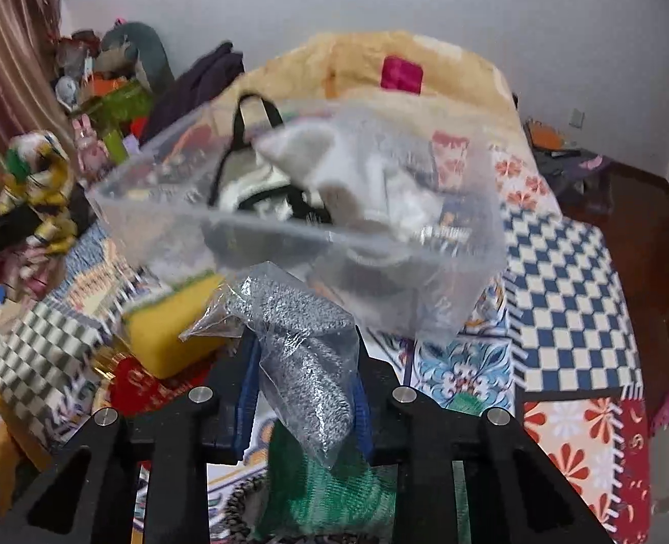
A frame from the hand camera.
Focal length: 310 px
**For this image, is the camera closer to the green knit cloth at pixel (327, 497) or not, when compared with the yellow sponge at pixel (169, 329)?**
yep

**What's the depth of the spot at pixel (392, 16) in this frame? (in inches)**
40.2

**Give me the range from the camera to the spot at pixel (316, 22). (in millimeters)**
1105

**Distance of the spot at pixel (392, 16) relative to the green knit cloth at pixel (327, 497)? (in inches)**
60.1

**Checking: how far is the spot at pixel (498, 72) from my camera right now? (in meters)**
0.561

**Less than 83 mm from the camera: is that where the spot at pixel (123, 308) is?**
nope

